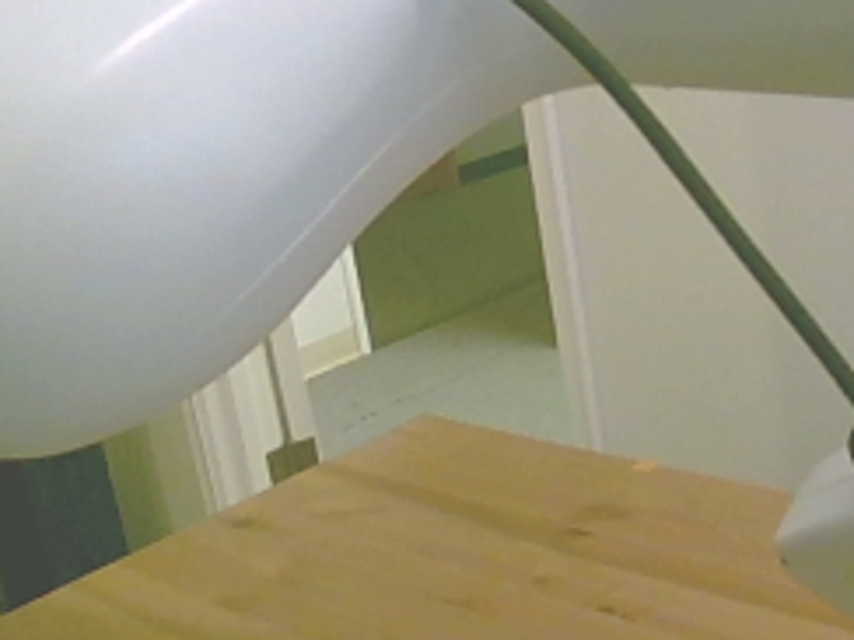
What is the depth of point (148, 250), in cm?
22.6
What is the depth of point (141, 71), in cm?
22.0
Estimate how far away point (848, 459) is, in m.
0.382
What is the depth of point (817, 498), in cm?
38.2
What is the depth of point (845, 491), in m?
0.369
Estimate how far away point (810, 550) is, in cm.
38.1
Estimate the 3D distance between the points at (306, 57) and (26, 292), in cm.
6.1
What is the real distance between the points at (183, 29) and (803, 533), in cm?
22.6
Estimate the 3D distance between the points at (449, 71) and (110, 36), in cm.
7.1
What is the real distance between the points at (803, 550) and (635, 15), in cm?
17.3
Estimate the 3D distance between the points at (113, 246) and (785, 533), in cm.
22.4
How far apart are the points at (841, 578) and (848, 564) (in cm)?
1.0
